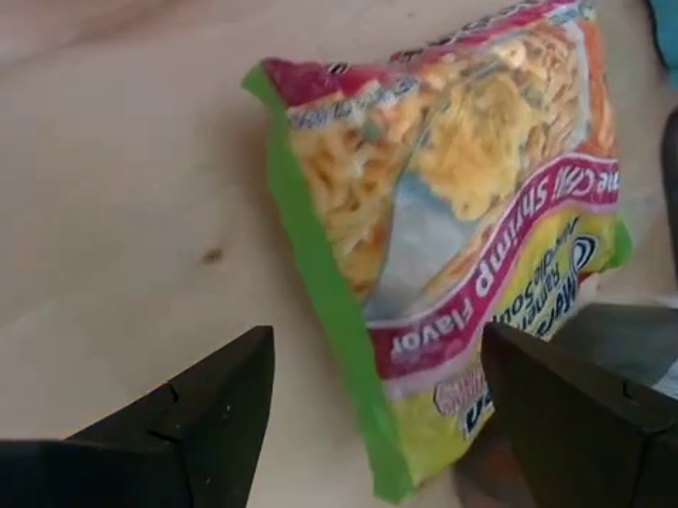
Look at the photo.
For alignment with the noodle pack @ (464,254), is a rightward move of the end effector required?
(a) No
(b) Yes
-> b
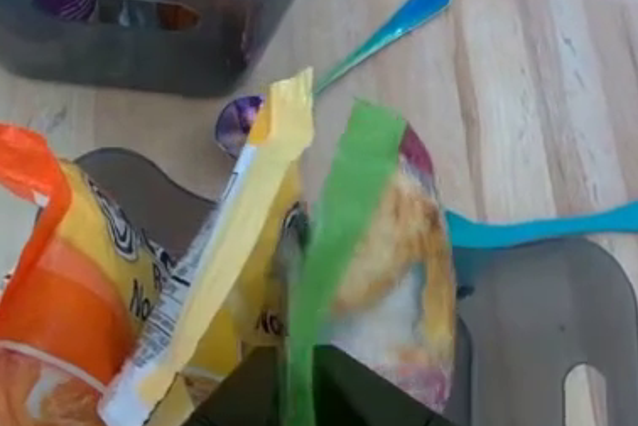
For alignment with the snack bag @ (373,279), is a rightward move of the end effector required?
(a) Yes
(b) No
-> a
